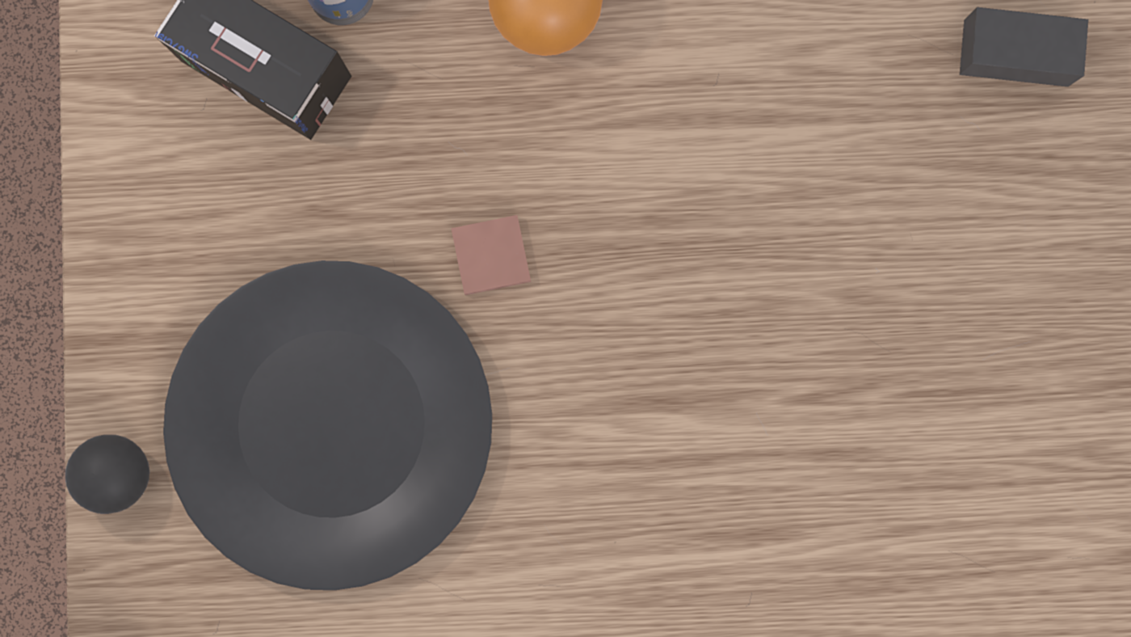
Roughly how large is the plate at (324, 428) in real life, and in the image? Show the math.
Actual size ≈ 23.9 cm
Opposite edges: (215, 547), (440, 304)
Size in pixels = √((440 − 215)² + (547 − 304)²) = 331 px
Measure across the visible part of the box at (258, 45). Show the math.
Actual size ≈ 6.3 cm
Opposite edges: (231, 91), (277, 15)
Size in pixels = √((277 − 231)² + (91 − 15)²) = 89 px
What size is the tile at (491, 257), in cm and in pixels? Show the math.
Actual size ≈ 5.1 cm
Opposite edges: (484, 221), (497, 288)
Size in pixels = √((497 − 484)² + (288 − 221)²) = 68 px
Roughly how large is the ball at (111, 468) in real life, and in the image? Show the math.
Actual size ≈ 5.5 cm
Opposite edges: (77, 503), (136, 444)
Size in pixels = √((136 − 77)² + (503 − 444)²) = 83 px
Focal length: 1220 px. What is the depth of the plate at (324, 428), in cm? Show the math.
Distance = focal length × actual size ÷ size in pixels = 1220 × 23.9 ÷ 331 = 88.1 cm
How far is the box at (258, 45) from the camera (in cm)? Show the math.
Distance = focal length × actual size ÷ size in pixels = 1220 × 6.3 ÷ 89 = 86.4 cm
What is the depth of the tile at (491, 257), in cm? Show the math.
Distance = focal length × actual size ÷ size in pixels = 1220 × 5.1 ÷ 68 = 91.5 cm
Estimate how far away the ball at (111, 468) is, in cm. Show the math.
Distance = focal length × actual size ÷ size in pixels = 1220 × 5.5 ÷ 83 = 80.8 cm
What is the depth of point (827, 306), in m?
0.91
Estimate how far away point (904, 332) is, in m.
0.91
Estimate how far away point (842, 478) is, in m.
0.90
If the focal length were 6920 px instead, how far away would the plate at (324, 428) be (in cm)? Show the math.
Distance = focal length × actual size ÷ size in pixels = 6920 × 23.9 ÷ 331 = 499.7 cm
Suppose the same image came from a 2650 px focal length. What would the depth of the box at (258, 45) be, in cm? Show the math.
Distance = focal length × actual size ÷ size in pixels = 2650 × 6.3 ÷ 89 = 187.6 cm
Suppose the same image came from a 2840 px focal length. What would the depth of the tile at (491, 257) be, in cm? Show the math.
Distance = focal length × actual size ÷ size in pixels = 2840 × 5.1 ÷ 68 = 213.0 cm
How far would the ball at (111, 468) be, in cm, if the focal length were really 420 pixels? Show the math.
Distance = focal length × actual size ÷ size in pixels = 420 × 5.5 ÷ 83 = 27.8 cm
